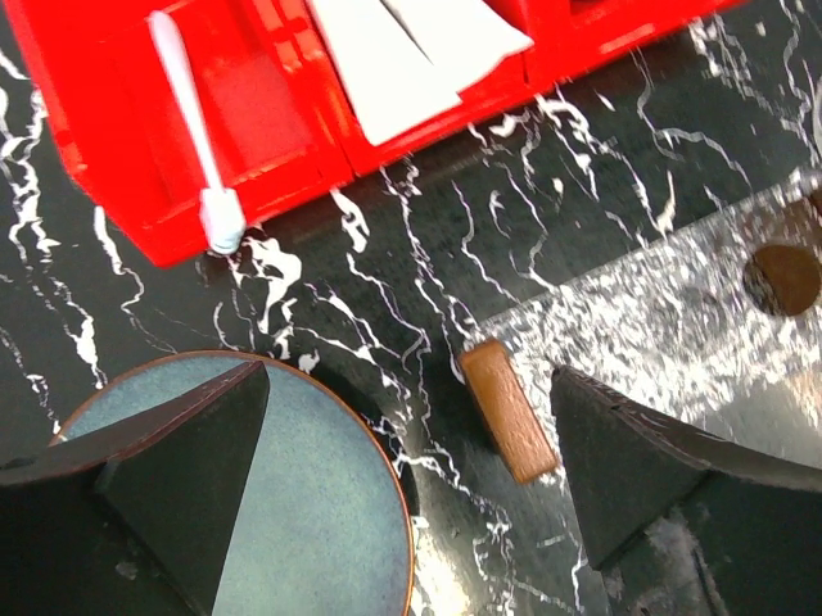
Input: What distance separates the grey-blue plate at pixel (321, 542) from the camera? No need to be exact. Use a full sentence.
Output: In this image, the depth of the grey-blue plate at pixel (321, 542) is roughly 27cm.
Input: How much lateral travel brings the tool tip in line with the grey-blue plate at pixel (321, 542)? No need to be exact. Use a full sentence.
Output: The lateral move that lines the hand up with the grey-blue plate at pixel (321, 542) is 5cm to the left.
